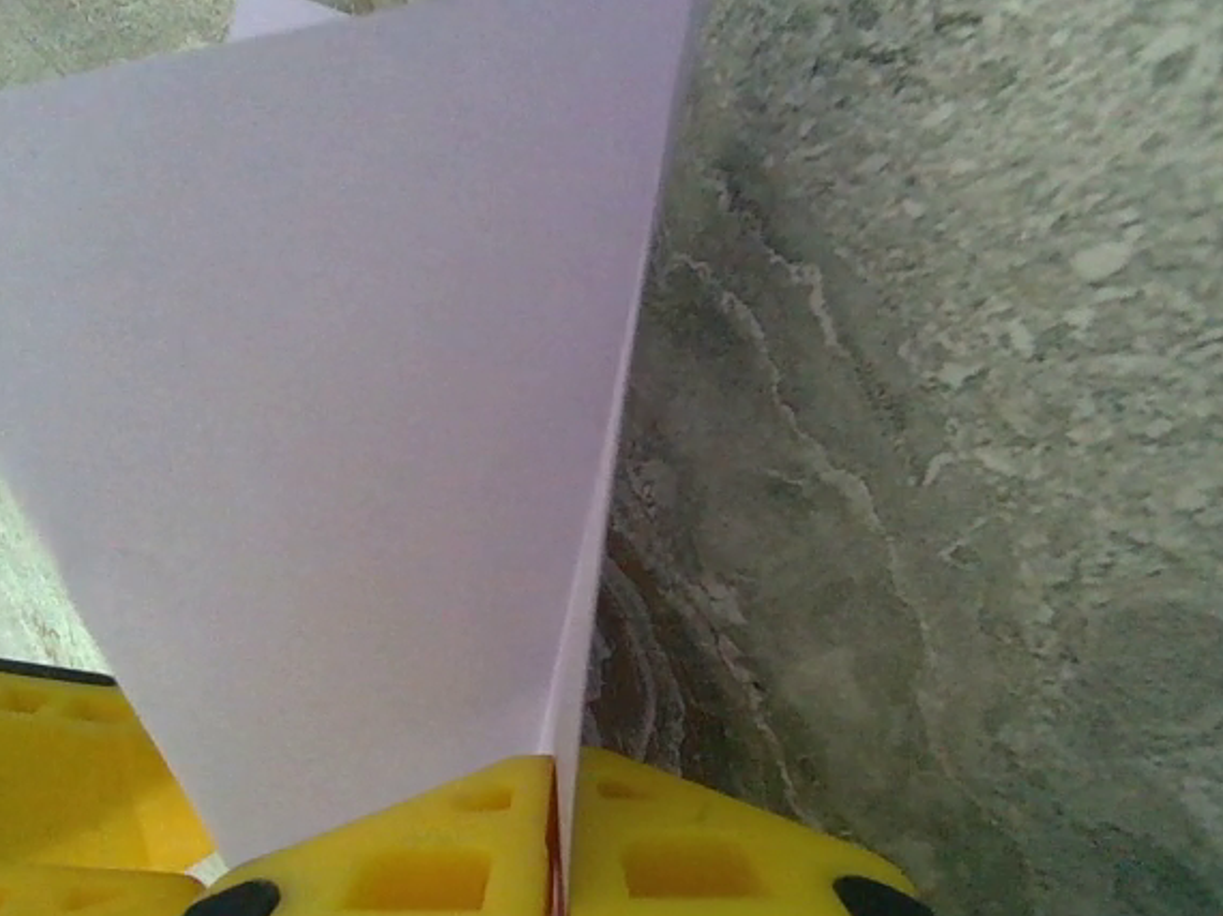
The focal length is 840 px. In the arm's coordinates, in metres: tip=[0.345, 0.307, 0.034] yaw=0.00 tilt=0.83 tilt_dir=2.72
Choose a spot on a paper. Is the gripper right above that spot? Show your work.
Paper: pixel (271, 309)
Where the gripper would land: (645, 743)
Gap right in the picture ≈ -0.043 m
Gap up in the picture ≈ 0.055 m
Picture right, in the arm's axes = (cos(yaw), sin(yaw)) = (cos(0.00), sin(0.00)) = (1.000, 0.000)
Picture up, in the arm's axes = (-sin(yaw), cos(yaw)) = (0.000, 1.000)
Move = gap right · picture right + gap up · picture up = -0.043 · (1.000, 0.000) + 0.055 · (0.000, 1.000) = (-0.043, 0.055) m
New position = tip + move = (0.345, 0.307) + (-0.043, 0.055) = (0.302, 0.362) m
Length of the move = √((-0.043)² + 0.055²) = 0.070 m
Lined up (within 0.02 m)? 0.070 ≥ 0.02, so no
